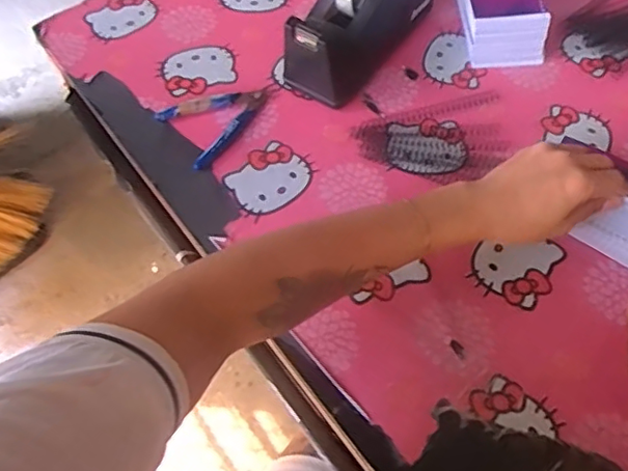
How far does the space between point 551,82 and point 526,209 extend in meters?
0.246

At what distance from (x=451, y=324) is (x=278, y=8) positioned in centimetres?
46.1

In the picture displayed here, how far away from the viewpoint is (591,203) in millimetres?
479

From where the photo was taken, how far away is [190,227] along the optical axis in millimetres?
599

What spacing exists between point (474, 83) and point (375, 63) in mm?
116

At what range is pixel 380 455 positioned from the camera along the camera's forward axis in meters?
0.473

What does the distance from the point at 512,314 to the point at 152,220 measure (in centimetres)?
37.3

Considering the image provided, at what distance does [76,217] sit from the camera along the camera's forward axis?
1.743m

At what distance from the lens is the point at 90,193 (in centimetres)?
176.2

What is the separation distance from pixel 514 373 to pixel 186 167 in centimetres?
37.2

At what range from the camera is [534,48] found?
63.8 centimetres

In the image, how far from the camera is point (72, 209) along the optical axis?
1.747 m

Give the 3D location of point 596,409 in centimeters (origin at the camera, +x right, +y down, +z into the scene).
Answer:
(22.9, 13.9, 47.0)

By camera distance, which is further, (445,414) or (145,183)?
(145,183)

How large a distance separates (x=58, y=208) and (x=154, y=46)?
45.04 inches

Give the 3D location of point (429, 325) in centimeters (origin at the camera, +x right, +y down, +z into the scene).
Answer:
(10.3, 7.7, 51.8)

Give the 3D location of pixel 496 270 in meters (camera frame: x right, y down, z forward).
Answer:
(0.169, 0.031, 0.535)

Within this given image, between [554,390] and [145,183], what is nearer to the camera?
[554,390]

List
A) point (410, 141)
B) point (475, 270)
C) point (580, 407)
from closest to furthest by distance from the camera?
1. point (580, 407)
2. point (475, 270)
3. point (410, 141)

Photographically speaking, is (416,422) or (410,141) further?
(410,141)

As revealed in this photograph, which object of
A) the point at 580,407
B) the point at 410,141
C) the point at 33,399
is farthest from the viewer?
the point at 410,141

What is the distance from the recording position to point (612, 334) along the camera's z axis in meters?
0.498

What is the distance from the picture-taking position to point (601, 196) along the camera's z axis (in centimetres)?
47.5
